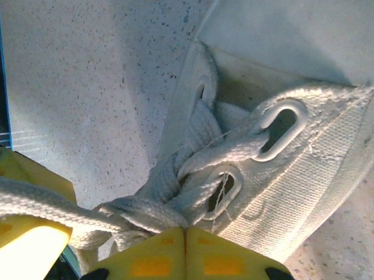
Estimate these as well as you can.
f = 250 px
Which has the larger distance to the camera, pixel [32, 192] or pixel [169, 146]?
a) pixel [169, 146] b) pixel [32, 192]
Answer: a
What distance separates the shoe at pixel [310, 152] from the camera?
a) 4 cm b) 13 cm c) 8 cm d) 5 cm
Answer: c
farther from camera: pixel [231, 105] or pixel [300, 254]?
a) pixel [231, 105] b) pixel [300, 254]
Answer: b
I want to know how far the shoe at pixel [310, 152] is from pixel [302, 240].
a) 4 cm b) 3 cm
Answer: a
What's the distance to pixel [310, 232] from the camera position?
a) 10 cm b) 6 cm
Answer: a
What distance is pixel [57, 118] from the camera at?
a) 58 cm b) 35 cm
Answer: b
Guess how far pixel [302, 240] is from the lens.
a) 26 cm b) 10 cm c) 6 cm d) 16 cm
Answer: b
